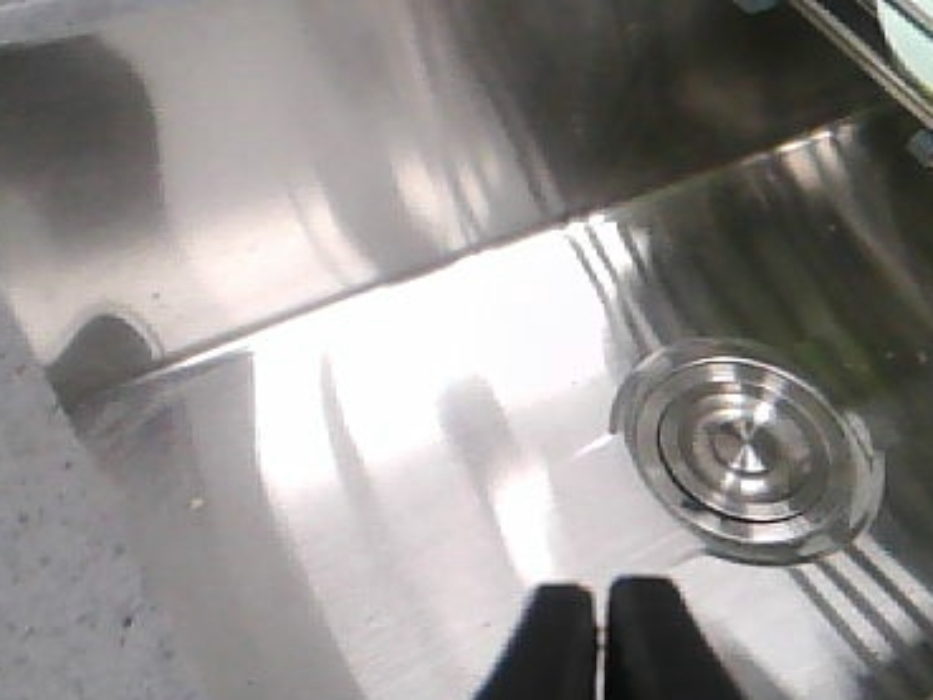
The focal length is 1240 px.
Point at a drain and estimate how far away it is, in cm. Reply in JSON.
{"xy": [742, 448], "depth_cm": 62.1}
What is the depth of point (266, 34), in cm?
49.7
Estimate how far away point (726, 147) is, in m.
0.727
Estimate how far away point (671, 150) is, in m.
0.703
